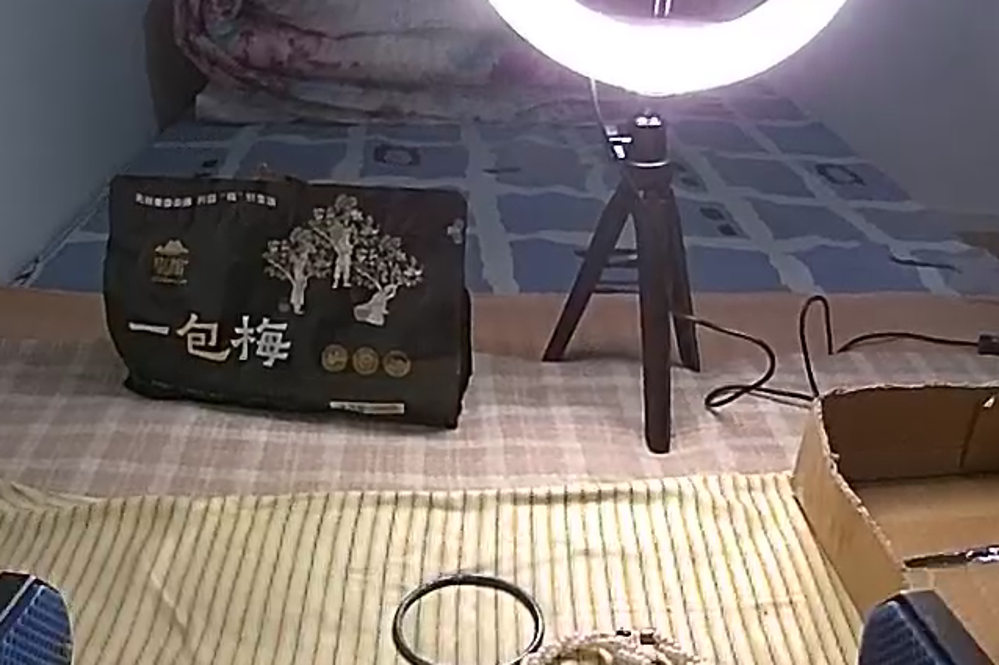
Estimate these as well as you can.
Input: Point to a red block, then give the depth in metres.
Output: Not in view.
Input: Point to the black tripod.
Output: 653,229
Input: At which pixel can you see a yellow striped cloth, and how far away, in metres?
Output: 138,582, 0.46 m
